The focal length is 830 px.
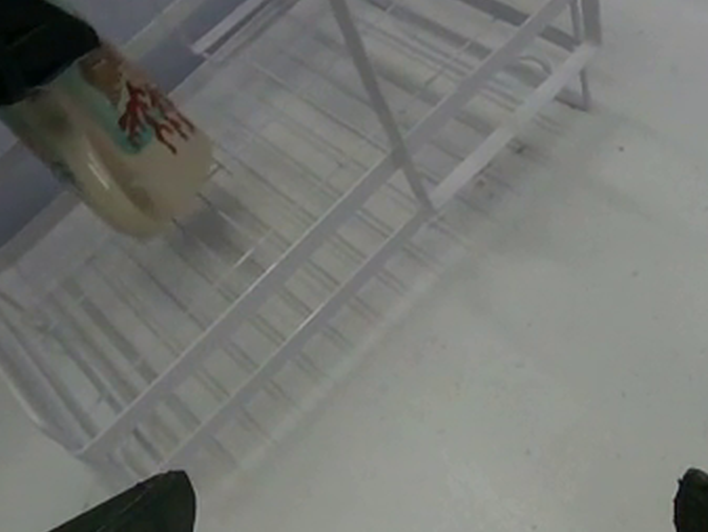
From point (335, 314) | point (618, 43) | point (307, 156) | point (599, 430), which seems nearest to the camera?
point (599, 430)

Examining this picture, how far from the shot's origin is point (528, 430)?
462 millimetres

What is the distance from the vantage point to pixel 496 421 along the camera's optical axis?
47.2 cm

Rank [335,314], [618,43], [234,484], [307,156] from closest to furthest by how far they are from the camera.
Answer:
[234,484] → [335,314] → [618,43] → [307,156]

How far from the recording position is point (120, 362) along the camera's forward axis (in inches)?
23.77

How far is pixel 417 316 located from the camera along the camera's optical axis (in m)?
0.536

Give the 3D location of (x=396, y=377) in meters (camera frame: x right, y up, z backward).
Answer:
(0.027, -0.070, -0.515)

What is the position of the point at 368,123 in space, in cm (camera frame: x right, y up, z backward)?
(1.3, 10.8, -65.3)

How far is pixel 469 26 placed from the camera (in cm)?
67.4

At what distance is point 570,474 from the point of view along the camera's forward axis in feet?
1.435

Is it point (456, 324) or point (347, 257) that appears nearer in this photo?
point (456, 324)

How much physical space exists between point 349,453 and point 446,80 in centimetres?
30.6

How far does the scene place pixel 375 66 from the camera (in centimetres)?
68.9

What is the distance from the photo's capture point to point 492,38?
25.81 inches

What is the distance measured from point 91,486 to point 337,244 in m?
0.233

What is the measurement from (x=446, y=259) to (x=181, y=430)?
8.20 inches

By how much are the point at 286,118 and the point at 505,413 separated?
32.9 cm

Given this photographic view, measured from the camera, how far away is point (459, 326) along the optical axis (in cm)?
52.0

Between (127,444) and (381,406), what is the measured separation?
17.8cm

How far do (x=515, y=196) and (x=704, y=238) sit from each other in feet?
0.425

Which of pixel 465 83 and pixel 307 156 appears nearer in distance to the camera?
pixel 465 83

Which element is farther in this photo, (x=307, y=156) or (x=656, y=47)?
(x=307, y=156)

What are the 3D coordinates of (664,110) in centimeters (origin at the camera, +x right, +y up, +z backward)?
(21.1, 10.5, -55.8)
